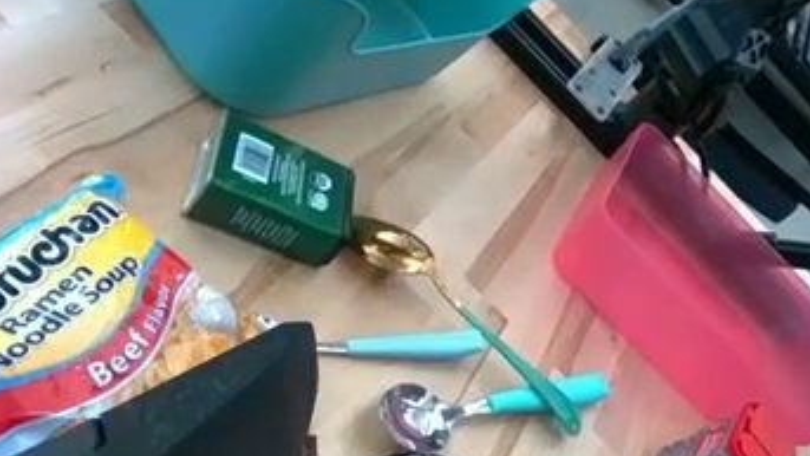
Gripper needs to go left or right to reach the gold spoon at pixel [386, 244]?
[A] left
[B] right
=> [A] left
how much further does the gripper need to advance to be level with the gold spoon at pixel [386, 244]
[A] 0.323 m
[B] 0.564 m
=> [A] 0.323 m
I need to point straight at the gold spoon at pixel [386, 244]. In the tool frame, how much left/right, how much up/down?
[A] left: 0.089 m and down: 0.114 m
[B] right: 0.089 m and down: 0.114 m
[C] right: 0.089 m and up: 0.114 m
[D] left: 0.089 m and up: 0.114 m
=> [A] left: 0.089 m and down: 0.114 m
